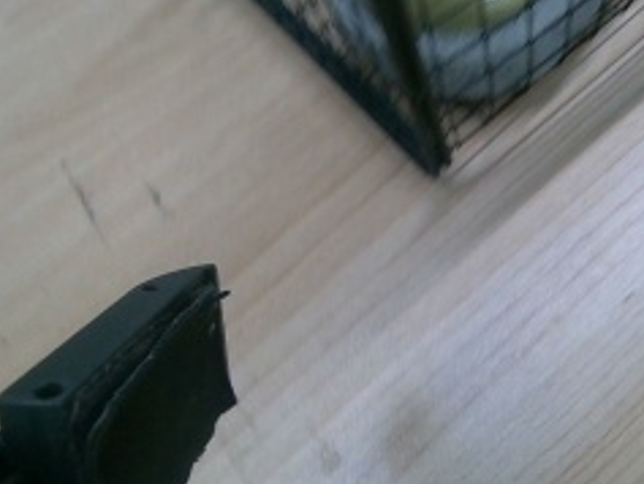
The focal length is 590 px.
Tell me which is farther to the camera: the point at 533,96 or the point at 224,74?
the point at 224,74

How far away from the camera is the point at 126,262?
198 millimetres

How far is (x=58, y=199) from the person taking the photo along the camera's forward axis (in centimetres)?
21.7

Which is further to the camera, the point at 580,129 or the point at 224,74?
the point at 224,74

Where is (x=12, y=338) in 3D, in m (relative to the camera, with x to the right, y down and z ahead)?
(-0.095, 0.030, 0.202)

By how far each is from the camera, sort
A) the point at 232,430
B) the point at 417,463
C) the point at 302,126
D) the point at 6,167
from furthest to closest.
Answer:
the point at 6,167, the point at 302,126, the point at 232,430, the point at 417,463

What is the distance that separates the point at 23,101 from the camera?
0.793 ft

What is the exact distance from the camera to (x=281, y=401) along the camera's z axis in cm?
16.4

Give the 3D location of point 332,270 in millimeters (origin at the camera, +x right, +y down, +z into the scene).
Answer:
(4, 8, 173)

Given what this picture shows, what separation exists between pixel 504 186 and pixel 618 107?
4.1cm

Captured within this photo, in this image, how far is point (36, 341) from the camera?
0.650 feet

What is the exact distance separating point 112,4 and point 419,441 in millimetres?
203

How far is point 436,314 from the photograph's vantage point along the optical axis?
0.158m

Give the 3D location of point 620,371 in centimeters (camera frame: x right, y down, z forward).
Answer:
(7.4, 3.2, 13.5)

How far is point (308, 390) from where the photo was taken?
0.532 ft

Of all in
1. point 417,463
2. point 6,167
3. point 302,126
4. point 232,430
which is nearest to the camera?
point 417,463

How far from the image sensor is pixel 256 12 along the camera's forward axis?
0.221 meters

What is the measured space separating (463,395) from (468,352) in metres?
0.011

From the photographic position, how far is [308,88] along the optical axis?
7.89 inches

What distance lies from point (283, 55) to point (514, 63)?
84 millimetres

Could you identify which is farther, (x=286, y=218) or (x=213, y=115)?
(x=213, y=115)

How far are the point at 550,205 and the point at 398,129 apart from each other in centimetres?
5.0
